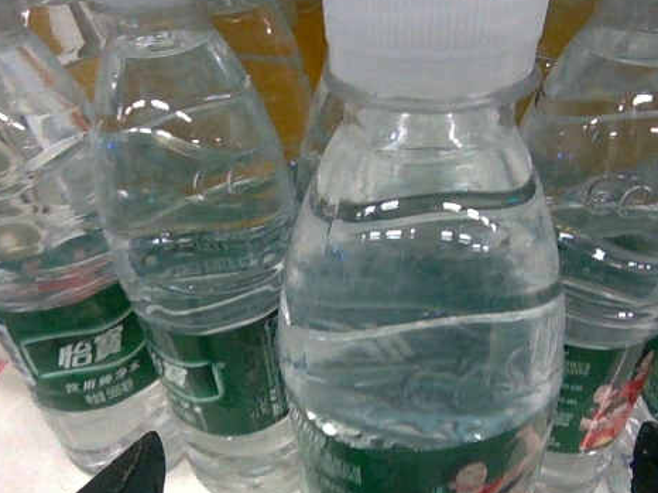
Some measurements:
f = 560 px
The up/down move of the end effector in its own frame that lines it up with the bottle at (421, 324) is 0.02 m up.
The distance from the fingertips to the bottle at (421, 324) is 0.02 m.
